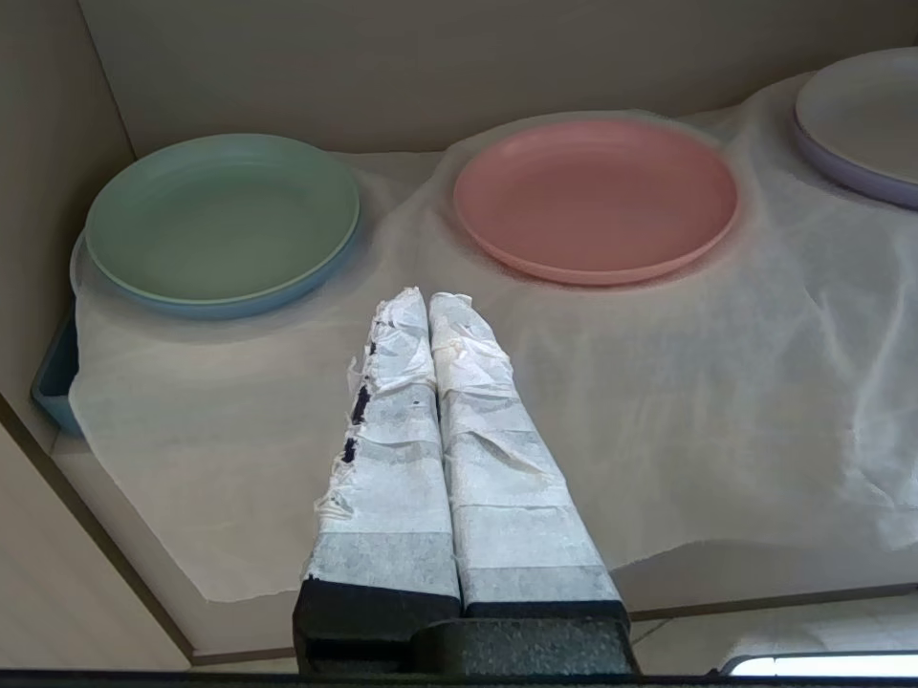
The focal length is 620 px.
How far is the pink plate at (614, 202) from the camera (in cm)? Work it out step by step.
Actual size ≈ 19.9 cm
Endpoints: (455, 206), (736, 199)
Size in the image = √((736 - 455)² + (206 - 199)²) = 281 px
Depth = focal length × actual size / size in the image = 620 × 19.9 / 281 = 43.9 cm
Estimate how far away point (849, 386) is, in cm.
41.1
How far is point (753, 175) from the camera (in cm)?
46.3
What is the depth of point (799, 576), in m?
0.641
